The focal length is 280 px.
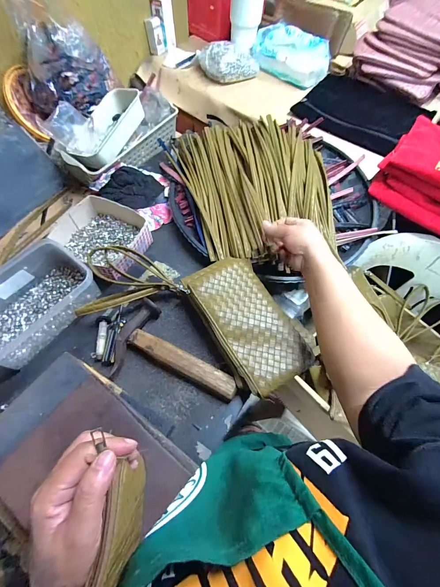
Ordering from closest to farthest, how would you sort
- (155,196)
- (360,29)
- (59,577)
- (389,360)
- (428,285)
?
(59,577) < (389,360) < (155,196) < (428,285) < (360,29)

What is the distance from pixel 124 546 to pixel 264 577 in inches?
4.14

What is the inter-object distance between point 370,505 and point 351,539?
23 mm

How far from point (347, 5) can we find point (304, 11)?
152 mm

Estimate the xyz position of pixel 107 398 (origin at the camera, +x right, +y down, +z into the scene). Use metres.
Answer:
(-0.135, 0.125, 0.335)

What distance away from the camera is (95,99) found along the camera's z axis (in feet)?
2.126

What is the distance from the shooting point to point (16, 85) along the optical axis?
24.53 inches

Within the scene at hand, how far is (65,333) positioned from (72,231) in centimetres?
20.8

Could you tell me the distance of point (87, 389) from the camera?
33.7 cm

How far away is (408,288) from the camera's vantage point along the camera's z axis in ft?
2.328

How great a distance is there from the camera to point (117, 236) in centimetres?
55.8

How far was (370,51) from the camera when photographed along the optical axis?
0.757 m

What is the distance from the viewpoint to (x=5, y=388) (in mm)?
432

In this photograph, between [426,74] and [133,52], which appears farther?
[133,52]

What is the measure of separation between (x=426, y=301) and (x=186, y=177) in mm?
640

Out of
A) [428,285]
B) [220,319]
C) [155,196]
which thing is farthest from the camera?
[428,285]

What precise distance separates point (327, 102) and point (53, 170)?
2.530 ft

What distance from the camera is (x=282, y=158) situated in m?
0.572

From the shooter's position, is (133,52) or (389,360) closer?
(389,360)

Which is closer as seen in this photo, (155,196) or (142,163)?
(155,196)

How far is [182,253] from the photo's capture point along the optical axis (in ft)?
1.874

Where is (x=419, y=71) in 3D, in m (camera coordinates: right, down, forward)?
(0.521, -0.580, 0.734)

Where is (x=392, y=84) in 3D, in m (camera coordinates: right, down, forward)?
(0.469, -0.570, 0.765)
